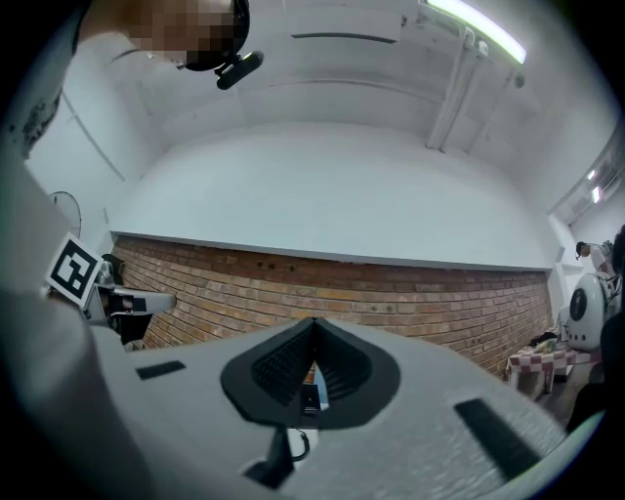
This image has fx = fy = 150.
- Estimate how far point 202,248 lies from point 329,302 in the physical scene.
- ~0.916 m
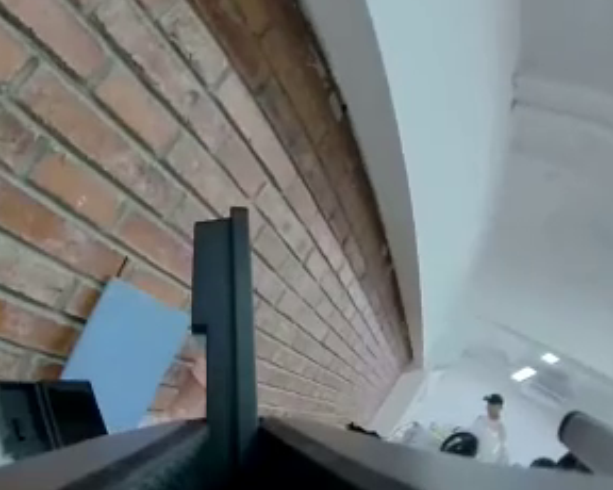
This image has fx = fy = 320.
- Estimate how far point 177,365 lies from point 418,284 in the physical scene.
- ~0.896 m
